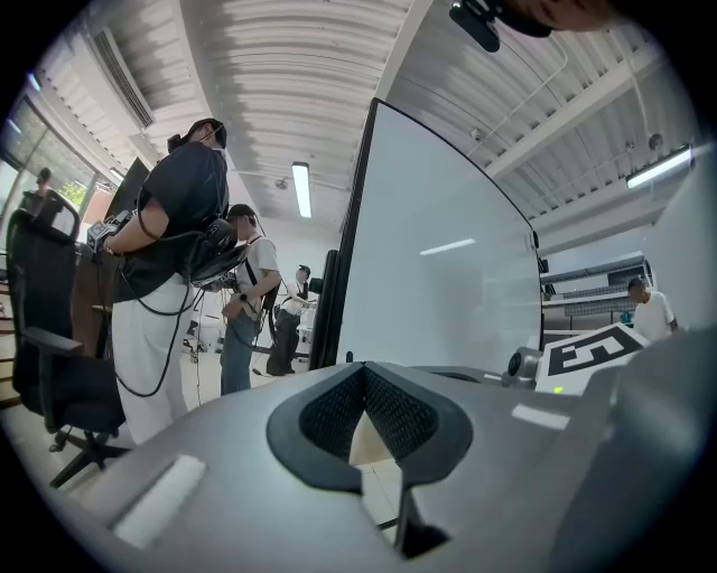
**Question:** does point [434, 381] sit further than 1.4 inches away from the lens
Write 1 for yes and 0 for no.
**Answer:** 1

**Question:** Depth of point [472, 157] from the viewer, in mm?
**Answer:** about 1452 millimetres

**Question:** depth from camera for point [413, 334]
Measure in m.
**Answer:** about 0.314 metres

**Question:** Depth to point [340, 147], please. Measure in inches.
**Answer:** about 65.5 inches

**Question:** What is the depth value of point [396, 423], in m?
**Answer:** about 0.074 metres

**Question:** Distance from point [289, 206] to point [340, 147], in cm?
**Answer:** about 169.5 centimetres

